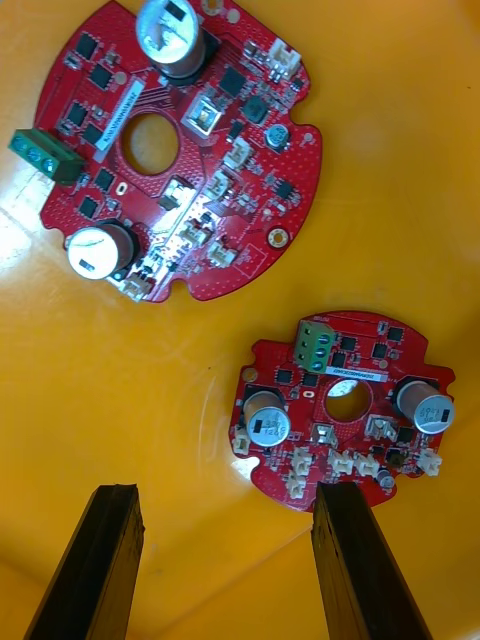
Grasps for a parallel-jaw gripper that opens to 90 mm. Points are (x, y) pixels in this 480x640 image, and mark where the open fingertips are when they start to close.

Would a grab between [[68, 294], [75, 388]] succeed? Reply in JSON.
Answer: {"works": false, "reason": "misses"}

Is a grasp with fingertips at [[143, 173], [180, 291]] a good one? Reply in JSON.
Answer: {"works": false, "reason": "slips"}

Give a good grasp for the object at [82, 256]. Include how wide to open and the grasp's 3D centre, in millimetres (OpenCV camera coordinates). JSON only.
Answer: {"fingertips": [[90, 190], [130, 303]], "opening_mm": 38, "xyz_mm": [-39, -20, 128]}

